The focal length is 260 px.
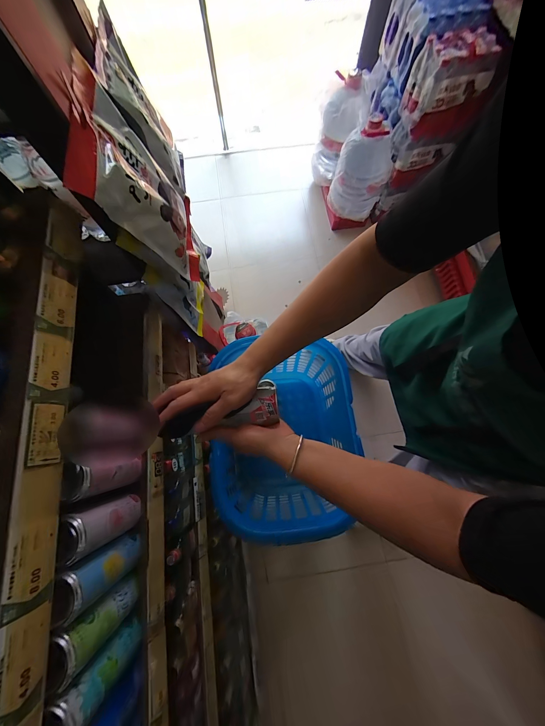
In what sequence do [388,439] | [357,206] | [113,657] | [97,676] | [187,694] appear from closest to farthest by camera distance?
[97,676]
[113,657]
[187,694]
[388,439]
[357,206]

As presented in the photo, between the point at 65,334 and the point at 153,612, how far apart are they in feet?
1.46

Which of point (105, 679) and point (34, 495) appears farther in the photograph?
point (105, 679)

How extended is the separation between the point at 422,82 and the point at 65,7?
1.27m

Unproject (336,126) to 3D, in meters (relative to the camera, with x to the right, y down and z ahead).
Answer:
(0.326, -1.208, 1.351)

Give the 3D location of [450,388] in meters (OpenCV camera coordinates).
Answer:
(0.320, 0.046, 0.475)

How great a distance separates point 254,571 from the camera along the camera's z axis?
43.49 inches

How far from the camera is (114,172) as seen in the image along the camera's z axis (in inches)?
12.00

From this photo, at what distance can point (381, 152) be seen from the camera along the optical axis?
4.215 ft

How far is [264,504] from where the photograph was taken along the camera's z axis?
27.36 inches

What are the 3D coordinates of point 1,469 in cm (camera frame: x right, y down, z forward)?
(-24.8, 9.8, 24.2)

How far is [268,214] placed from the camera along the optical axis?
1.75m

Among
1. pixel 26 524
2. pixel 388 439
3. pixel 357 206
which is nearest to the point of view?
pixel 26 524

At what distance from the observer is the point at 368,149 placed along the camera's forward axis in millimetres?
1265

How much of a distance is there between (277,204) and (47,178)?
5.046 feet

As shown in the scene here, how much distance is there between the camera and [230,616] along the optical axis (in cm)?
83.4

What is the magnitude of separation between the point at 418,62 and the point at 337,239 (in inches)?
28.71

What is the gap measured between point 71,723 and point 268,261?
1.61 metres

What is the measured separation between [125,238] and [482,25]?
1.59 meters

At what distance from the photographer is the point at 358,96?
1.26 metres

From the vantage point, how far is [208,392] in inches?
13.59

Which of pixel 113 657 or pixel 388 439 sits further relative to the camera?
pixel 388 439

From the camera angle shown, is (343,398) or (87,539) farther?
(343,398)
